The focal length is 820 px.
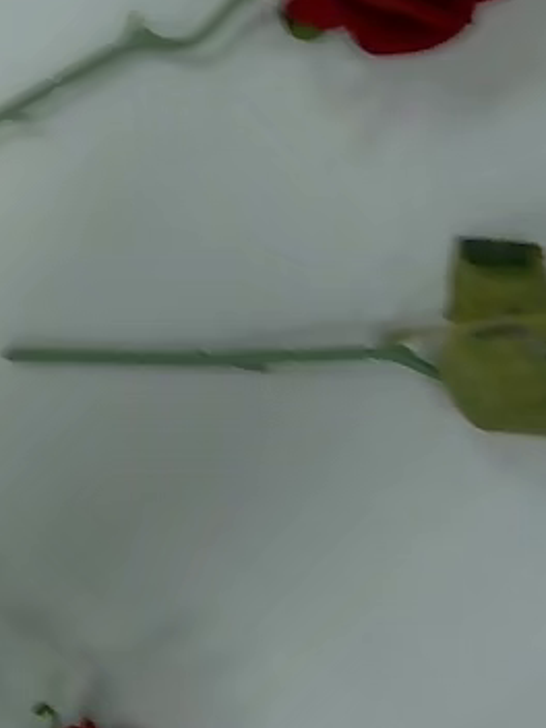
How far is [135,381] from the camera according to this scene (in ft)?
1.09

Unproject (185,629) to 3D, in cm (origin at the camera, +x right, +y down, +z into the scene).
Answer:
(-3.8, 11.4, 34.3)

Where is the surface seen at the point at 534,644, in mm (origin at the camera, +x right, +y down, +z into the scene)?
(95, 102, 302)

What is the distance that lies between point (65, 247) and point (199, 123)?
7.6cm

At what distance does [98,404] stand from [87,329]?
3.2cm

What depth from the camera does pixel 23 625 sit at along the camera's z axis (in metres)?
0.37

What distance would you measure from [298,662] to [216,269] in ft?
0.53

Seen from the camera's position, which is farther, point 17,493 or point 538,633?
point 17,493

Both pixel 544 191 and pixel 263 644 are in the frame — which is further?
pixel 263 644

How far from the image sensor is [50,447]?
0.35 meters

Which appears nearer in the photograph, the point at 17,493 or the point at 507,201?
the point at 507,201

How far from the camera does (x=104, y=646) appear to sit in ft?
1.17

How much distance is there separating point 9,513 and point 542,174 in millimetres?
260

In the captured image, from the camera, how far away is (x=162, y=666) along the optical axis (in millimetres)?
349

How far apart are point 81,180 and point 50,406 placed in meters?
0.10

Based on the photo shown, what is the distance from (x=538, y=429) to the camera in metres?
0.26

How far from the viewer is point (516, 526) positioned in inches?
11.75

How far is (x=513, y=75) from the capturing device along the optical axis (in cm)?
27.8

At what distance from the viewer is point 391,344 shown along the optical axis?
301 millimetres

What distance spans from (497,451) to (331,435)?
2.35 inches

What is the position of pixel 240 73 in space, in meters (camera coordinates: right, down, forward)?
(-0.012, -0.108, 0.303)
